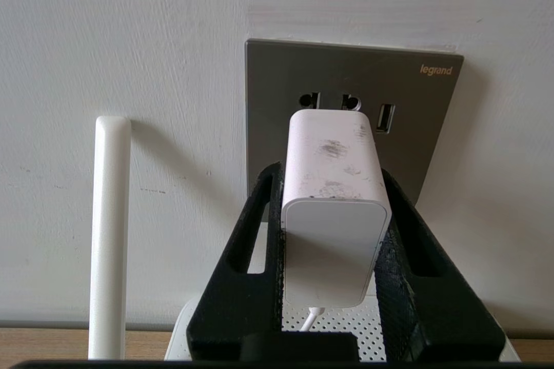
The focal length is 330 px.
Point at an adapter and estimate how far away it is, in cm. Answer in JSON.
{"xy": [334, 205], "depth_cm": 9.3}
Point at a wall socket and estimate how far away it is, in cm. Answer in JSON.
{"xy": [418, 134], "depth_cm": 15.0}
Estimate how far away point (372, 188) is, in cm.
9.6
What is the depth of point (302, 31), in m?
0.13
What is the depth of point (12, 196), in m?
0.17
